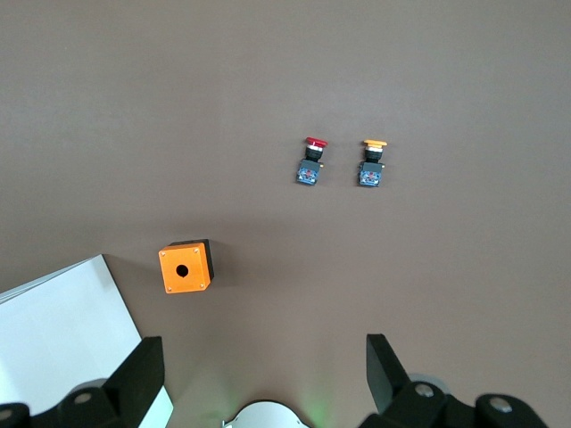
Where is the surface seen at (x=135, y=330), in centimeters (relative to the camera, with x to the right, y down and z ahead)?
(-29.8, 22.5, 67.1)

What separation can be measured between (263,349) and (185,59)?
556 mm

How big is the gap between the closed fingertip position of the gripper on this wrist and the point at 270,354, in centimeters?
55.6

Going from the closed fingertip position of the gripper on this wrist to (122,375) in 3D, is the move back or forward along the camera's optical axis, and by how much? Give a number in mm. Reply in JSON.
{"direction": "back", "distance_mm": 48}

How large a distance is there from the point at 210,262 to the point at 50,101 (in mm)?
407

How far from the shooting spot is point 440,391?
0.104 metres

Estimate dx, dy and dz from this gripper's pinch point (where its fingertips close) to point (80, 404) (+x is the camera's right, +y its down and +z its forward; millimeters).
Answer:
(-50, -4, -64)

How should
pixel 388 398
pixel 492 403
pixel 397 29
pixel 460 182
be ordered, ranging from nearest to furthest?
pixel 492 403 < pixel 388 398 < pixel 397 29 < pixel 460 182

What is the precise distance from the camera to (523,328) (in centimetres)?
64.5

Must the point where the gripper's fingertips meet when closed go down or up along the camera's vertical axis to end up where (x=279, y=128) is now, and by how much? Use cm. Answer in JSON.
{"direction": "up", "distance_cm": 21.1}

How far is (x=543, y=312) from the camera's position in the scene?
63.8 cm

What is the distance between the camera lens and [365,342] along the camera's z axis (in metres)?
0.664

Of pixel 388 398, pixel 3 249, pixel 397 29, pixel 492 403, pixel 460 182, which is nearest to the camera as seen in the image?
pixel 492 403

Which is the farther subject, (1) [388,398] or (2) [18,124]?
(2) [18,124]

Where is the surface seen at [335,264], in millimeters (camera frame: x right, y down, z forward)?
(88, 91, 641)

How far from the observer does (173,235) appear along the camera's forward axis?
64.4 cm

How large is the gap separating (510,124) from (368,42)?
0.282 metres

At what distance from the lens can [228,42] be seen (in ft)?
1.917

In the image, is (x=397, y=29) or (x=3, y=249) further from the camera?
(x=3, y=249)

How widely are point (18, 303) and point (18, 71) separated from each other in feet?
1.391

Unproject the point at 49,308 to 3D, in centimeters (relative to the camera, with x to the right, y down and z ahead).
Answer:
(-34.0, 13.4, 48.8)

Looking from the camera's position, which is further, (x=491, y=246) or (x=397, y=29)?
(x=491, y=246)

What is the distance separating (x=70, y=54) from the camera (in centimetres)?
59.9

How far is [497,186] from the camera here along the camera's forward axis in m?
0.604

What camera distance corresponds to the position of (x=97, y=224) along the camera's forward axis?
64.7 centimetres

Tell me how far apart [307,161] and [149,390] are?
1.589 feet

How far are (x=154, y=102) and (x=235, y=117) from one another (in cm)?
14.6
